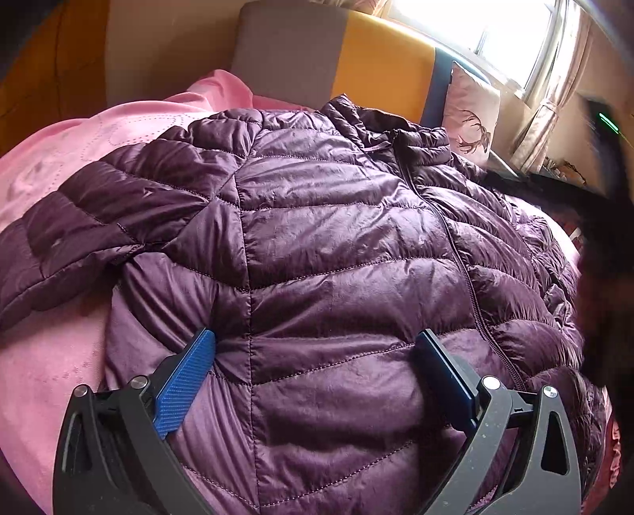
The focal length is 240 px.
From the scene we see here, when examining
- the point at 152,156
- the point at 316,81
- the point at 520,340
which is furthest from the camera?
the point at 316,81

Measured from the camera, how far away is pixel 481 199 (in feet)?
0.67

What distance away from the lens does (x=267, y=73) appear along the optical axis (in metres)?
0.59

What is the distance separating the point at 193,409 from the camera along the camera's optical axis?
0.07 meters

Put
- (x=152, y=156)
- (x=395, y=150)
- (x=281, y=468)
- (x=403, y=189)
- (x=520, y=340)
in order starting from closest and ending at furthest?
1. (x=281, y=468)
2. (x=520, y=340)
3. (x=152, y=156)
4. (x=403, y=189)
5. (x=395, y=150)

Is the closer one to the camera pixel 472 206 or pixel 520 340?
pixel 520 340

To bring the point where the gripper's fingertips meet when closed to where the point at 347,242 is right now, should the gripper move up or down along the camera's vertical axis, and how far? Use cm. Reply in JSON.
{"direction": "up", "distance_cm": 4.7}

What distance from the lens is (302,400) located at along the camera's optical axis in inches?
3.18

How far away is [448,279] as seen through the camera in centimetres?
12.7

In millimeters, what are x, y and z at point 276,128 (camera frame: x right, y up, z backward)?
(-36, 124, -193)

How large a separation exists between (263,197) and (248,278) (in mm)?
53

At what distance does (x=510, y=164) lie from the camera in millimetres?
1150

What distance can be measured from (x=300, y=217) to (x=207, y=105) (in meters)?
0.48

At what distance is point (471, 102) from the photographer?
617 mm

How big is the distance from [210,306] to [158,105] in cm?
38.2

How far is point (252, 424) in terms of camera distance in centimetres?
7.6

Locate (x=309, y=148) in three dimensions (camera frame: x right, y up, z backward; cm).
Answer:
(-0.6, 9.4, -18.1)

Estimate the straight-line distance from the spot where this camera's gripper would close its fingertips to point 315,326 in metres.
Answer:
0.03

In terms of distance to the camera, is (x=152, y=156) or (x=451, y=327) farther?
(x=152, y=156)

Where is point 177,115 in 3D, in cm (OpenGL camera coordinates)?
(-19.3, 20.7, -24.8)

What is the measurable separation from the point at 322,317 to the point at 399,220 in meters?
0.09

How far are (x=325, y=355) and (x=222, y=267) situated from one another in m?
0.06

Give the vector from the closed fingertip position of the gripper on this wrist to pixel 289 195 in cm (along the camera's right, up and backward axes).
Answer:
(-1.7, 7.7, -1.3)

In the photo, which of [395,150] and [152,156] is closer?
[152,156]

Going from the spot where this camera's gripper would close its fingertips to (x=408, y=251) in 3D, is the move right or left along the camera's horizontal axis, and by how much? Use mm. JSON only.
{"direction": "right", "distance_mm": 53}

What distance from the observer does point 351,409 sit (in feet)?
0.26

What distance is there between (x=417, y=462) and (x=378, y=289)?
0.08 meters
